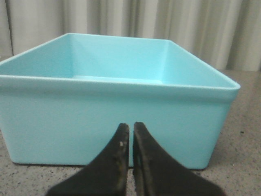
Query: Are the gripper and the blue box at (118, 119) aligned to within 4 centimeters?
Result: Yes.
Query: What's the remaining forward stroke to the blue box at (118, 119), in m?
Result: 0.078
